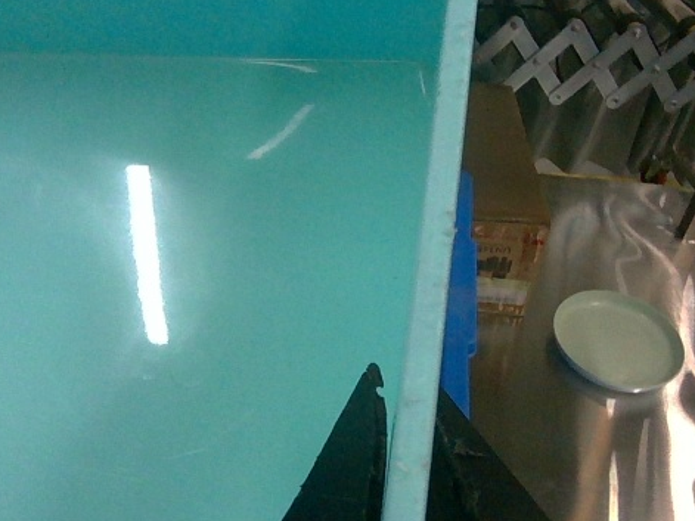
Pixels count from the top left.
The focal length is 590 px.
Q1. Need the closer of the pale green plate located at x=619, y=341 and the spot at x=421, y=419 to the camera. Use a full sentence.
A1. Between the pale green plate located at x=619, y=341 and the spot at x=421, y=419, the one closer to the camera is the spot at x=421, y=419.

Q2. closer one? the cardboard box located at x=505, y=222 / the spot at x=340, y=254
Use a full sentence.
A2. Of the cardboard box located at x=505, y=222 and the spot at x=340, y=254, the one in front from the camera's view is the spot at x=340, y=254.

Q3. I want to know how far the spot at x=9, y=518 is from the camera. Use a full sentence.
A3. In camera coordinates, the spot at x=9, y=518 has a depth of 16.0 centimetres.

Q4. What distance separates the spot at x=549, y=33 from the camera? Use a full sentence.
A4. The spot at x=549, y=33 appears at a camera distance of 113.9 centimetres.

Q5. I need to know which is nearer the camera, the spot at x=410, y=362 or the spot at x=109, y=459. Use a full sentence.
A5. Between the spot at x=410, y=362 and the spot at x=109, y=459, the one more in the foreground is the spot at x=410, y=362.

Q6. I'd like the distance from the camera to the spot at x=570, y=412. Use a full sentence.
A6. The spot at x=570, y=412 is at a depth of 78.6 centimetres.

Q7. dist the cardboard box located at x=505, y=222 to the pale green plate located at x=619, y=341? Use a full sentence.
A7. The distance of the cardboard box located at x=505, y=222 from the pale green plate located at x=619, y=341 is about 25.9 centimetres.

